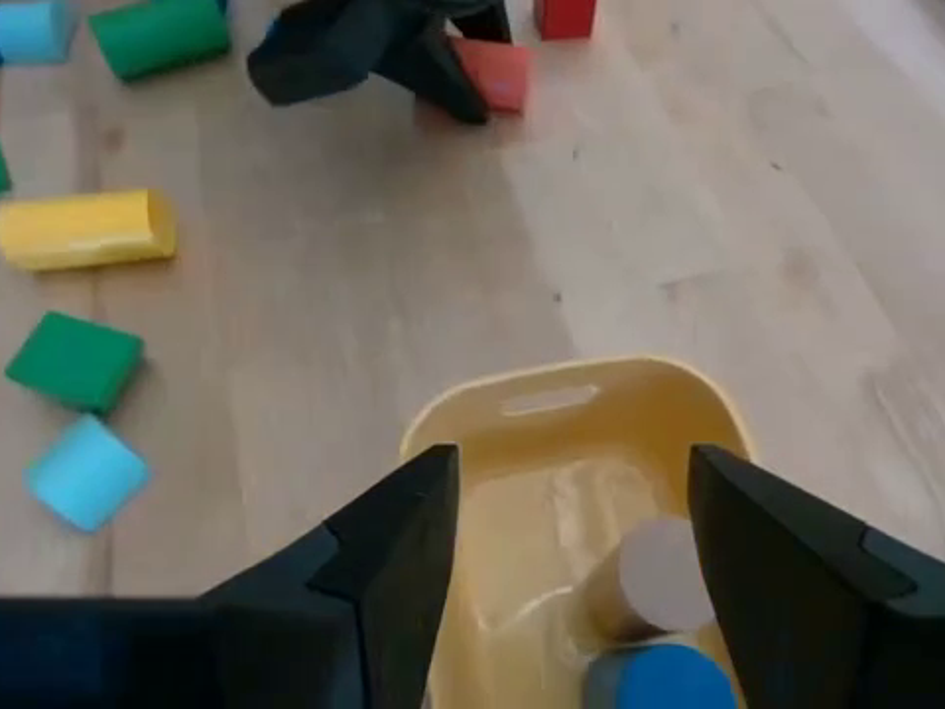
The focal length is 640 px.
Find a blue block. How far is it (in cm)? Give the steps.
Pixel: (87, 475)
Edges: (55, 445), (119, 509)
Size in the image = √((119 − 55)² + (509 − 445)²) = 91 px
Real size ≈ 3.1 cm
Depth = focal length × real size / size in the image = 640 × 3.1 / 91 = 21.8 cm
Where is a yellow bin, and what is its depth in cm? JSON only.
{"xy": [577, 432], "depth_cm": 23.1}
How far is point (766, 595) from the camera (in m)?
0.08
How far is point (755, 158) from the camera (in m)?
0.32
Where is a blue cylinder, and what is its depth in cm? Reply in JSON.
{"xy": [660, 676], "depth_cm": 17.1}
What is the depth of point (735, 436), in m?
0.19
